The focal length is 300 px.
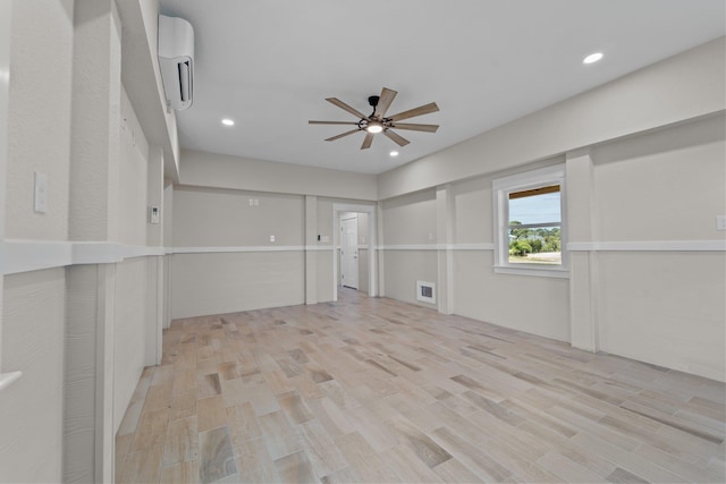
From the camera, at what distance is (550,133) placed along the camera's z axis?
3293 mm

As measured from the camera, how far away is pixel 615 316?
2.97 metres

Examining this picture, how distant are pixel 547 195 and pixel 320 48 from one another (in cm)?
314

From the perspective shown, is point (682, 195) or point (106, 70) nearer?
point (106, 70)

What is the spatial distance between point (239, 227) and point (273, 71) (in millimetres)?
3138

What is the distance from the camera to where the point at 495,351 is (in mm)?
3072

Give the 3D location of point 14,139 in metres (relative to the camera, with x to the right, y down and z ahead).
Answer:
(-0.82, -0.24, 0.69)

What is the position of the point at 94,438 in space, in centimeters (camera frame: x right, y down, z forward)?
(-92, 67, 101)

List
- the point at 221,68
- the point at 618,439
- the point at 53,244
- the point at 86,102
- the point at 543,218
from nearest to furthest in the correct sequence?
1. the point at 53,244
2. the point at 86,102
3. the point at 618,439
4. the point at 221,68
5. the point at 543,218

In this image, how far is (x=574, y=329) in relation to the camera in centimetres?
318

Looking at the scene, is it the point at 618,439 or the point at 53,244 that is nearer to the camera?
the point at 53,244

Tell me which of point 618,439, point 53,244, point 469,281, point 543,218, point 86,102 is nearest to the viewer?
point 53,244

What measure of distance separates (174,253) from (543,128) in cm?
534

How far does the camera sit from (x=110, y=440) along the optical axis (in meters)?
1.13

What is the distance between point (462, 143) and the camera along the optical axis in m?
4.38

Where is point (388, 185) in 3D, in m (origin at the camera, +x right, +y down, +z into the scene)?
(0.52, -1.15, 6.01)

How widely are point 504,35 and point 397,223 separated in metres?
4.13

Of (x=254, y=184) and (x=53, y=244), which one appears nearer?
(x=53, y=244)

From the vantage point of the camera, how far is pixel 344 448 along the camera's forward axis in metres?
1.63

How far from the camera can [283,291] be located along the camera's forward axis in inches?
217

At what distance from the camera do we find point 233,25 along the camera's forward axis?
208 cm

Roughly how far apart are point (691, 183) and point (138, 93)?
14.0 ft

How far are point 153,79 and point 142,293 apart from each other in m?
1.72
